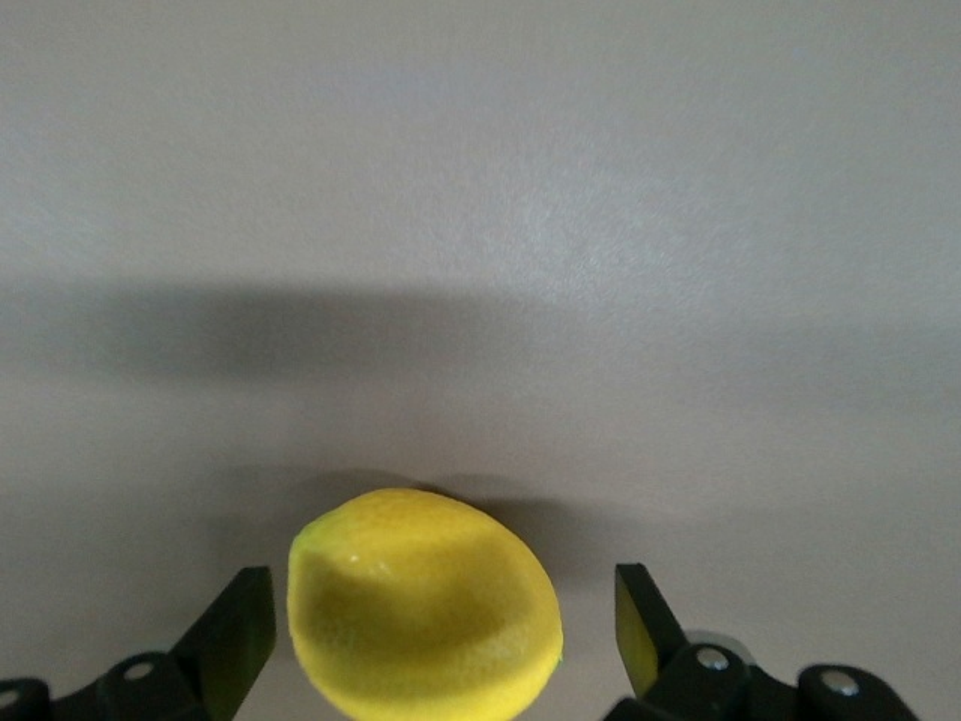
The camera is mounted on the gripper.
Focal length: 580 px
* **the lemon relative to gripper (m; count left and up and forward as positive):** [0.005, -0.005, -0.011]
